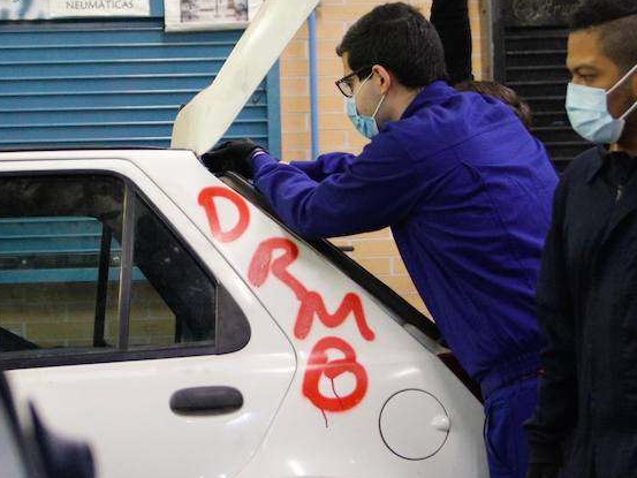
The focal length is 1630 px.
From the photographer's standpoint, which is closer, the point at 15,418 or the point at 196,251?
the point at 15,418

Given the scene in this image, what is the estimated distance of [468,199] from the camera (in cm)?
435

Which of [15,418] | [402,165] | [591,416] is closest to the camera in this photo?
[15,418]

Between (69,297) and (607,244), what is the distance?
1.64 m

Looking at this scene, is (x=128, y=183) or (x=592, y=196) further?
(x=128, y=183)

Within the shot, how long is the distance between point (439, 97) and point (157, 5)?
376 centimetres

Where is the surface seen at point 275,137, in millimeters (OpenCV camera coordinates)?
(-211, -501, 8052)

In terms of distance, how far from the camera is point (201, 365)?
174 inches

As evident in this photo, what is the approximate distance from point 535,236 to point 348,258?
0.55 meters

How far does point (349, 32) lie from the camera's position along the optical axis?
15.5 ft

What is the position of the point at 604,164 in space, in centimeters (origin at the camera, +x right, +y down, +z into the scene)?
(65, -17, 374)

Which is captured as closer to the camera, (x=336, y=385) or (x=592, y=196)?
(x=592, y=196)

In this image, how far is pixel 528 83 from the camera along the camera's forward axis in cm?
784

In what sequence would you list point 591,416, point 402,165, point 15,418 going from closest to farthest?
point 15,418 < point 591,416 < point 402,165

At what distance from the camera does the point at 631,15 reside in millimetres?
3754

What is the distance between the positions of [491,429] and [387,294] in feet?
1.76

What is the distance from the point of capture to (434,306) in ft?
14.4

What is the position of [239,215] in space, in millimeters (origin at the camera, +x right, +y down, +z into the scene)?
(-223, -65, 4561)

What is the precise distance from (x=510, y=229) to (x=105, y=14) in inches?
162

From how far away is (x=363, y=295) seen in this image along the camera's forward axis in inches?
178

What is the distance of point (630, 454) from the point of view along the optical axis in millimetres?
3476

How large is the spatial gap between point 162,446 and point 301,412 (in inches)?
15.0

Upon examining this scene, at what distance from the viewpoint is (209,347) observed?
4.45 m
